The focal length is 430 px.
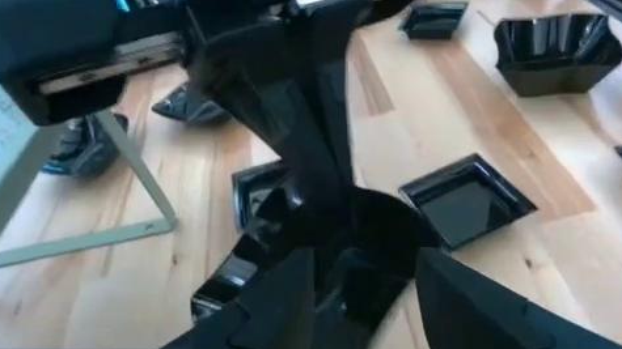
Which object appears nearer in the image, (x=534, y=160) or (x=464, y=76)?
(x=534, y=160)

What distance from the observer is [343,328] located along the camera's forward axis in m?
0.14

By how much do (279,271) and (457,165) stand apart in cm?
23.0

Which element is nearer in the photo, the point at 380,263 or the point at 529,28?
the point at 380,263

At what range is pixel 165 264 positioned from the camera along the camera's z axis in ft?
1.00

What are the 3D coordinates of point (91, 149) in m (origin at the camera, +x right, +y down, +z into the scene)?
(-0.205, -0.023, 0.405)

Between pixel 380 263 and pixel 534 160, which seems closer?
pixel 380 263

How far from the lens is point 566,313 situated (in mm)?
211

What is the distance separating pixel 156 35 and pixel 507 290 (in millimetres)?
133

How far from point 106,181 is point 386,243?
330 mm

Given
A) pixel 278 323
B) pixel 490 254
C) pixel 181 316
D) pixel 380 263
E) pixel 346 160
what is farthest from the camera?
pixel 181 316

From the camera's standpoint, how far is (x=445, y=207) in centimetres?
27.1

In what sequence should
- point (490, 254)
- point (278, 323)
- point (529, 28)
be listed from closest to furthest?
point (278, 323) → point (490, 254) → point (529, 28)

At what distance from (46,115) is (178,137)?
0.891ft

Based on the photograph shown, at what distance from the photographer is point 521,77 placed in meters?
0.33

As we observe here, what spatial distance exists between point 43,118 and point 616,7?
0.50m

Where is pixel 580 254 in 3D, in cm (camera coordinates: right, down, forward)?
(15.5, 4.6, 23.3)

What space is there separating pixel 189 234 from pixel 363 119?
174 mm

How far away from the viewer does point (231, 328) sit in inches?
2.53

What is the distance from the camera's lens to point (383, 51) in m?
0.45

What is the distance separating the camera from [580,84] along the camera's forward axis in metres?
0.32

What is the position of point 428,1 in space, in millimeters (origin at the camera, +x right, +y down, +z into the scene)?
(141, -206, 511)

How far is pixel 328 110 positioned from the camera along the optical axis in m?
0.17
